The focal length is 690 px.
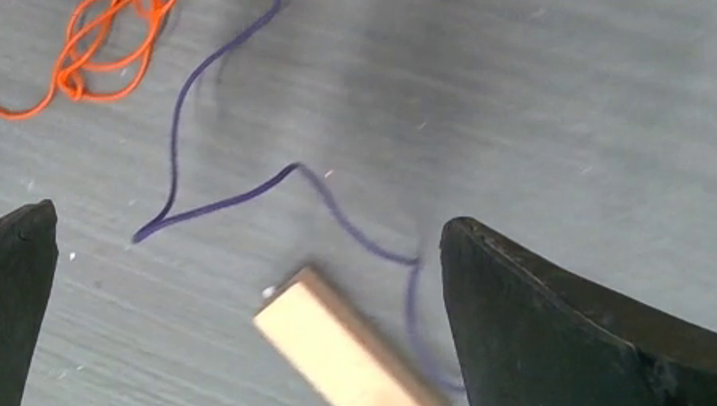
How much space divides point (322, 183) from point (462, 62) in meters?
0.062

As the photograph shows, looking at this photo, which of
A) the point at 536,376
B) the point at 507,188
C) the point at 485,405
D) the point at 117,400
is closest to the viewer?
the point at 536,376

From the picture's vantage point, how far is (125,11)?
230 millimetres

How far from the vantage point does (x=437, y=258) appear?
0.797 ft

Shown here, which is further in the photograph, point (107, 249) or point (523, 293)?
point (107, 249)

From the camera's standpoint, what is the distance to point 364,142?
23.4 centimetres

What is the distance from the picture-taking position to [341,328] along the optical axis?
9.43 inches

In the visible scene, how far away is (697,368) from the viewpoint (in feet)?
0.240

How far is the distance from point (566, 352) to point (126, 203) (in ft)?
0.637

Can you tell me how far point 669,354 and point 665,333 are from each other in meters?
0.011

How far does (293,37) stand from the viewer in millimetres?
225

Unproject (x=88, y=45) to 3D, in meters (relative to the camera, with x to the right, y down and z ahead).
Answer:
(-0.097, -0.057, 0.235)

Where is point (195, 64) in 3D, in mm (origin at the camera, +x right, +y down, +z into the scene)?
(-57, -48, 233)

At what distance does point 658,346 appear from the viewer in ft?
0.278

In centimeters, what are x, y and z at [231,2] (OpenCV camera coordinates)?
(-4.3, -6.8, 22.4)

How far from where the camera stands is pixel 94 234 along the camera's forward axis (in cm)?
25.8

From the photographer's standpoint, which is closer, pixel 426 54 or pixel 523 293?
pixel 523 293

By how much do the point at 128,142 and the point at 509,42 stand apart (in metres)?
0.136

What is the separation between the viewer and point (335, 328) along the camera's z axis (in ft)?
0.786

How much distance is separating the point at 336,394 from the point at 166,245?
3.23 inches

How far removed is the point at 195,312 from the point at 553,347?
18.6 centimetres

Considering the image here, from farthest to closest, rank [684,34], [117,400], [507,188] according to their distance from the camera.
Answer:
[117,400] → [507,188] → [684,34]

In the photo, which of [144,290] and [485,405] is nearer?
[485,405]
